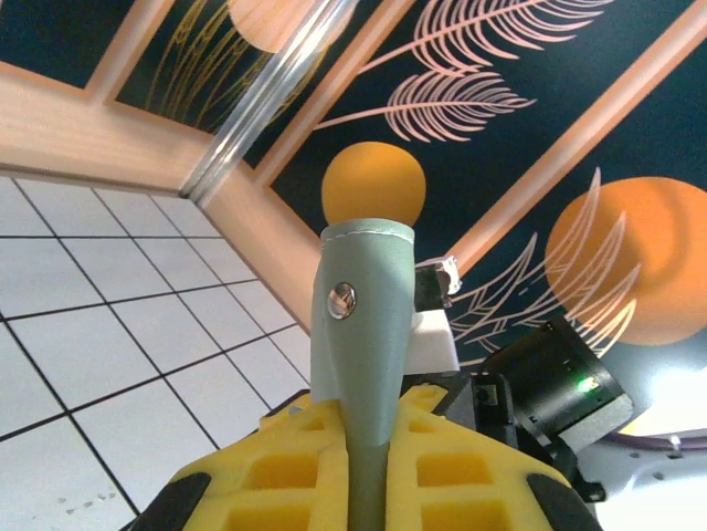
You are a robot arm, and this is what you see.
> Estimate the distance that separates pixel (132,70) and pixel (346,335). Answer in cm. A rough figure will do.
62cm.
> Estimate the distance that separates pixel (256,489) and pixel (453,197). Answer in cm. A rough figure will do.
65cm.
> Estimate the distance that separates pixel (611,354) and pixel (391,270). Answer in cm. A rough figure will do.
65cm.
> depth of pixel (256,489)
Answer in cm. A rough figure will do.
7cm.
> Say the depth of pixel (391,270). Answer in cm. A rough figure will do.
8cm.
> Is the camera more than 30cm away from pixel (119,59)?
Yes.
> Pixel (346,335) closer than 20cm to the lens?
Yes.
